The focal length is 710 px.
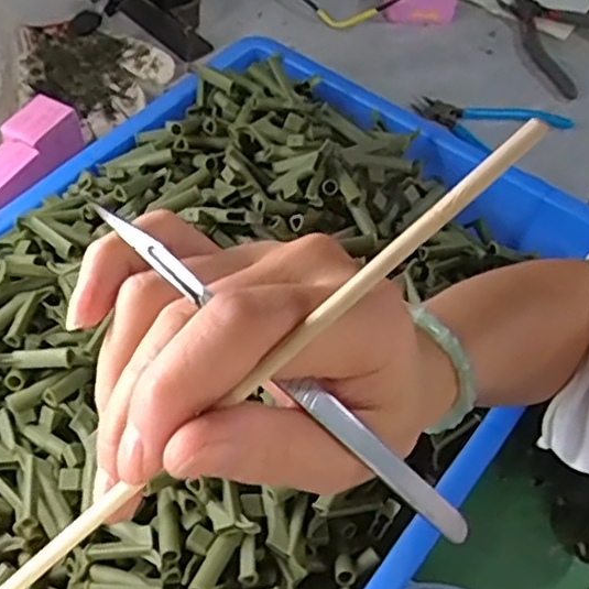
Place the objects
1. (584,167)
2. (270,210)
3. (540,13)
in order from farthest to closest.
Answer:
(540,13)
(584,167)
(270,210)

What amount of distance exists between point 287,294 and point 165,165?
38.2cm

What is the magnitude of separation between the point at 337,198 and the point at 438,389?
0.874ft

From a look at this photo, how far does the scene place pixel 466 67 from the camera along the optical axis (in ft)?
2.604

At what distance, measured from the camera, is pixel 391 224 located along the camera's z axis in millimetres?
533

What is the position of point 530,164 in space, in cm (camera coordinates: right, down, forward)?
(22.9, -12.6, 70.7)

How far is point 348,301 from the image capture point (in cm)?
16.6

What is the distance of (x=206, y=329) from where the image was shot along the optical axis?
163 millimetres

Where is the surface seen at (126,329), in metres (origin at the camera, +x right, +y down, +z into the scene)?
(-0.045, 0.009, 0.187)

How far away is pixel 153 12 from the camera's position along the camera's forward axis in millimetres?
758

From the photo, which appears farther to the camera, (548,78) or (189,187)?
(548,78)

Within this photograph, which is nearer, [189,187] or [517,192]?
[189,187]

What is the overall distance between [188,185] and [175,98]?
0.120m

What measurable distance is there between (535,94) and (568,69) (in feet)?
0.225

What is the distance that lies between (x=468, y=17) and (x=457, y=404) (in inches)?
26.99

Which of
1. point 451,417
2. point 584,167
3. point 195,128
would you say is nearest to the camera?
point 451,417

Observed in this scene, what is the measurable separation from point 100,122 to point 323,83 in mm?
220

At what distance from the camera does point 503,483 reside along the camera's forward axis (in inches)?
49.01

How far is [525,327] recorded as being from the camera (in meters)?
0.341

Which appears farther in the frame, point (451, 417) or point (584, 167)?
point (584, 167)

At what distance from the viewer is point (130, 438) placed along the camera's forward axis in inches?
6.45

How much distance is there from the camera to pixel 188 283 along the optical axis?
0.176 metres

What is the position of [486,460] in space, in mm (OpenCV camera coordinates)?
(116, 101, 433)
